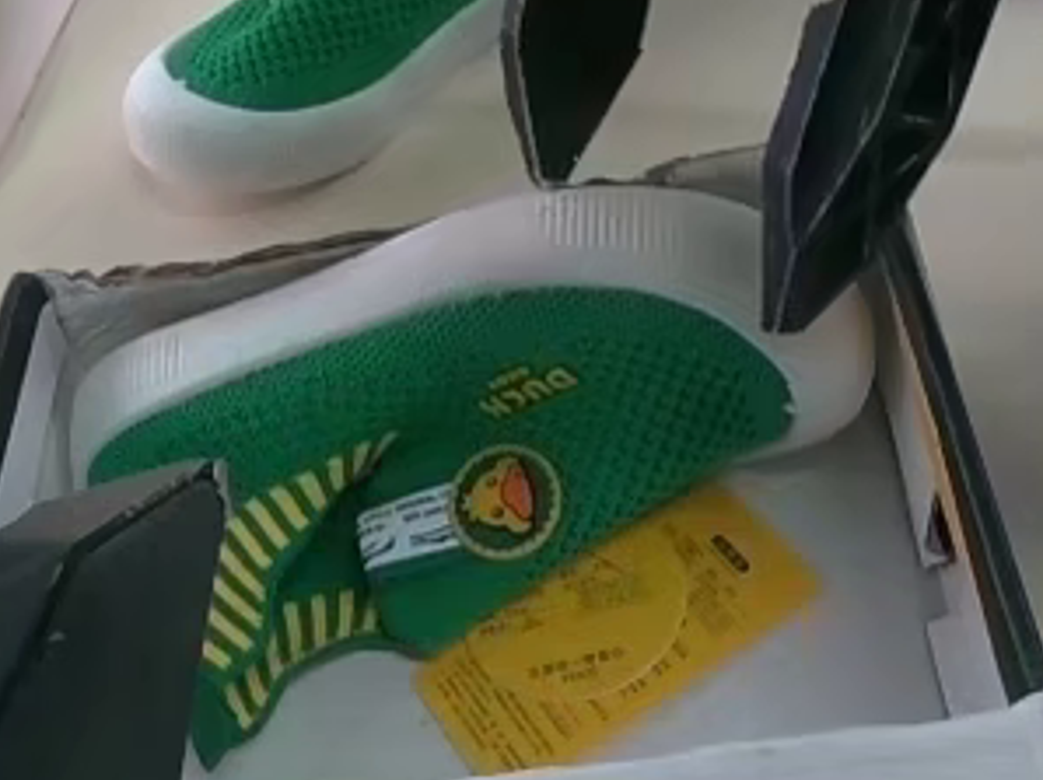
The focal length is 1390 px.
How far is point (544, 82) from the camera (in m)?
0.26
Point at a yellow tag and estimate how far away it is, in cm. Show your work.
Pixel: (614, 634)
Edge pixels: (456, 747), (770, 530)
Apparent span = sqrt((770 - 456)^2 + (747 - 530)^2) = 382 px
Real span ≈ 7.4 cm
Distance from the camera = focal length * real span / apparent span = 1390 * 7.4 / 382 = 26.9 cm
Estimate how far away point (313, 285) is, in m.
0.28
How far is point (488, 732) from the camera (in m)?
0.26
